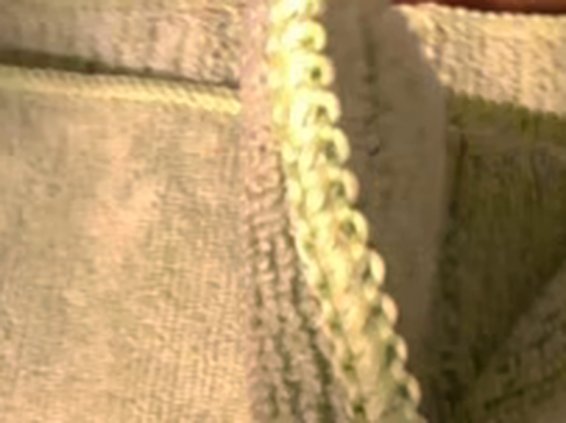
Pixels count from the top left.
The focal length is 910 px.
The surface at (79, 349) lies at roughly 19 centimeters from the camera.
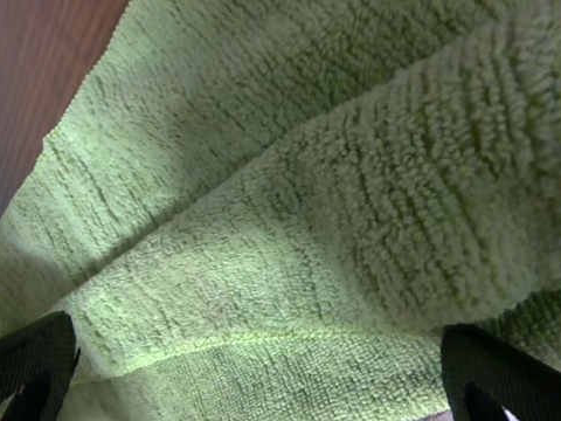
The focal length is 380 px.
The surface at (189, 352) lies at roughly 14 centimeters from the camera.
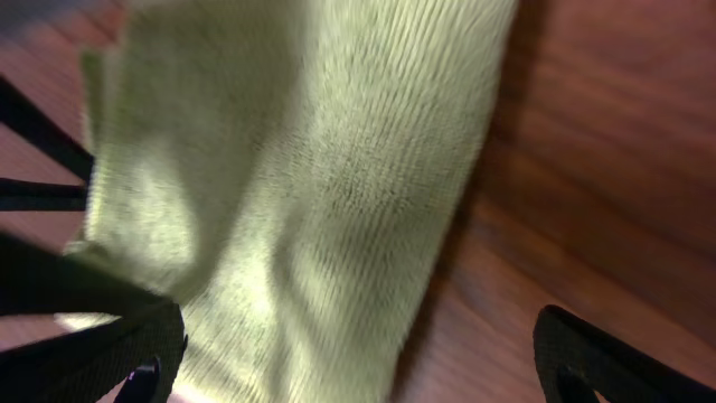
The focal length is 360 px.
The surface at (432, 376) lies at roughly 13 centimeters from the camera.
